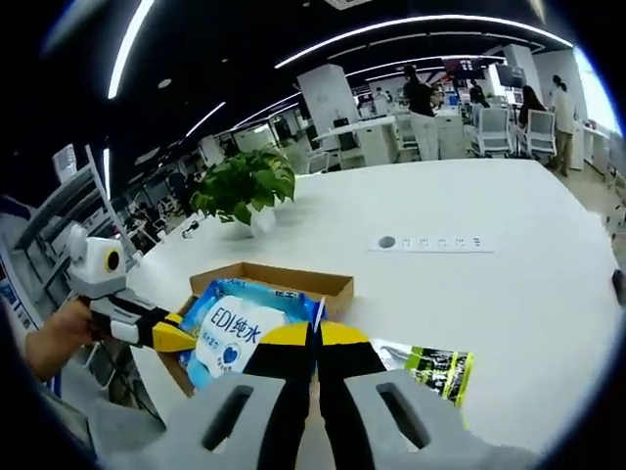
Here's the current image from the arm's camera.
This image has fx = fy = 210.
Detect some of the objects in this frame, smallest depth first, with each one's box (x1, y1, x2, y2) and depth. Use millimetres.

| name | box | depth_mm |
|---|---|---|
| brown cardboard box | [159, 262, 354, 396] | 356 |
| green potted plant | [191, 148, 295, 226] | 579 |
| white desk | [434, 106, 460, 118] | 2319 |
| white office chair | [394, 113, 418, 150] | 2478 |
| white desk | [313, 116, 395, 141] | 2668 |
| white office chair | [152, 196, 171, 230] | 4300 |
| white office chair | [375, 97, 388, 117] | 4326 |
| white office chair | [359, 105, 372, 120] | 4664 |

